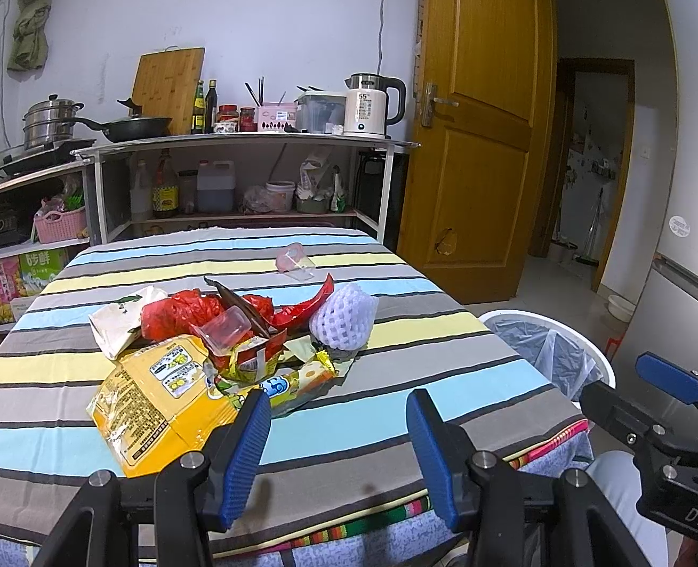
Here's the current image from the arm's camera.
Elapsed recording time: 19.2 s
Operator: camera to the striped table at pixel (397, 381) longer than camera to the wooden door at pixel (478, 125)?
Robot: No.
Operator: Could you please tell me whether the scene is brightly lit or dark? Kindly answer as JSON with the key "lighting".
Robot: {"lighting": "brightly lit"}
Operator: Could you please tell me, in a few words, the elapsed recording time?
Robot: 19.2 seconds
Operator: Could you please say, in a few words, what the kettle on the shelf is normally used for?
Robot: Boiling water
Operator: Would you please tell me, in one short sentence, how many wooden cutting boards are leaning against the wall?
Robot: There is one wooden cutting board leaning against the wall.
